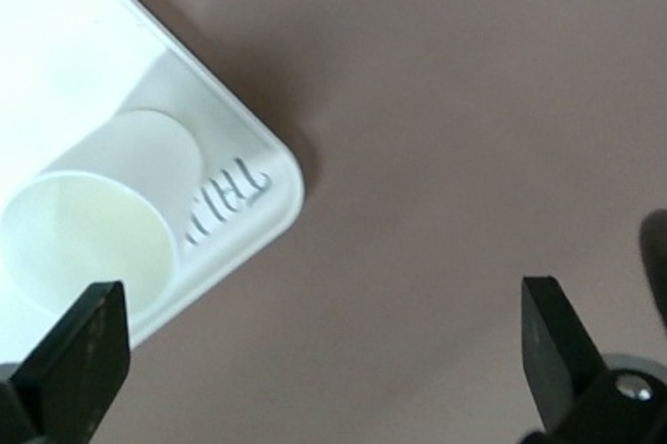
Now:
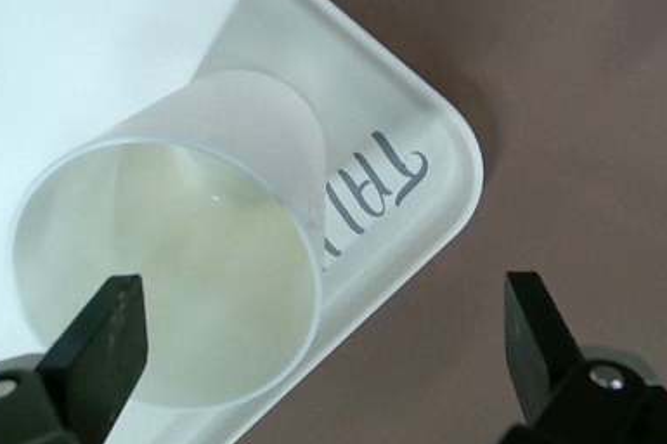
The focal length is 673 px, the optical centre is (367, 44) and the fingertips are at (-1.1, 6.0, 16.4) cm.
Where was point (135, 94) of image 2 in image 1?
[76, 122]
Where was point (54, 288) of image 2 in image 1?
[19, 254]
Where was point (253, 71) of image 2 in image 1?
[156, 112]
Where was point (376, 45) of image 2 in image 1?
[240, 108]
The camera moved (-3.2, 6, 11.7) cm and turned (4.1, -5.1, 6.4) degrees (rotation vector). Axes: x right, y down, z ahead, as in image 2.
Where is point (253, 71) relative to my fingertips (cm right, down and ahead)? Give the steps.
Match in image 1: (156, 112)
Lens distortion: small
With the camera's turn undone = (156, 112) rotated by (-4.1, 5.1, -6.4) degrees = (230, 178)
Disparity in y = 178 - 71 = 107 px
Pixels from centre = 178 - 44 = 134 px
Depth = (focal length * move down - pixels from centre * move ahead) / disparity = (673 * 6 - 134 * 11.7) / 107 = (4038 - 1567.8) / 107 = 2470.2 / 107 = 23.1 cm
Right of the camera = (x - centre x) * depth / focal length = (253 - 367) * 23.1 / 673 = -3.9 cm
Down from the camera = (y - centre y) * depth / focal length = (71 - 44) * 23.1 / 673 = 0.9 cm
From the fingertips = (right, down, depth) - fingertips = (-3.9, 0.9, 23.1) - (-1.1, 6.0, 16.4) = (-2.8, -5.1, 6.7) cm
Between the fingers? no
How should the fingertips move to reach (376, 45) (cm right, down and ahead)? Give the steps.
Match in image 1: (240, 108)
Lens distortion: small
With the camera's turn undone = (240, 108) rotated by (-4.1, 5.1, -6.4) degrees = (311, 166)
Disparity in y = 166 - 45 = 121 px
Pixels from centre = 166 - 44 = 122 px
Depth = (focal length * move down - pixels from centre * move ahead) / disparity = (673 * 6 - 122 * 11.7) / 121 = (4038 - 1427.4) / 121 = 2610.6 / 121 = 21.6 cm
Right of the camera = (x - centre x) * depth / focal length = (376 - 367) * 21.6 / 673 = 0.3 cm
Down from the camera = (y - centre y) * depth / focal length = (45 - 44) * 21.6 / 673 = 0.0 cm
From the fingertips = (right, down, depth) - fingertips = (0.3, 0.0, 21.6) - (-1.1, 6.0, 16.4) = (1.4, -6.0, 5.2) cm
Between the fingers? no
